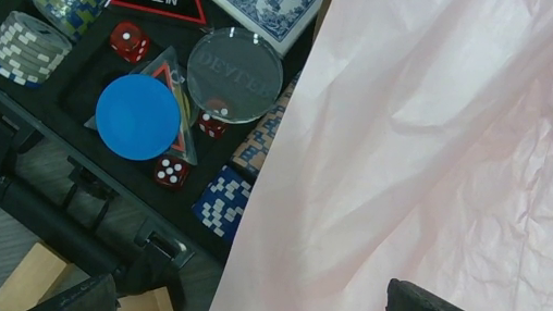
The side offset from the fingertips to the wooden block near (x=32, y=283) works out to 0.142 meters to the left.
Along the gripper's pointing direction, the wooden block near (x=32, y=283) lies ahead of the fingertips by 0.085 meters.
